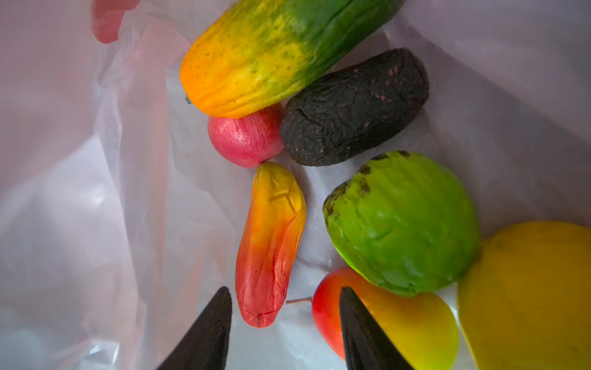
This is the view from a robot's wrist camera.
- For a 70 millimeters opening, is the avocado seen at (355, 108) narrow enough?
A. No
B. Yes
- B
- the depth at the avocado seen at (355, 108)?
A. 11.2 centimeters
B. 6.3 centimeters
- A
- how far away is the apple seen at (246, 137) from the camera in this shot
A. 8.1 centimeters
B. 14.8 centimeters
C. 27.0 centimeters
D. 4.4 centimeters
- B
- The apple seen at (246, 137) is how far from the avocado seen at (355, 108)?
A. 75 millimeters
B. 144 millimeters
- A
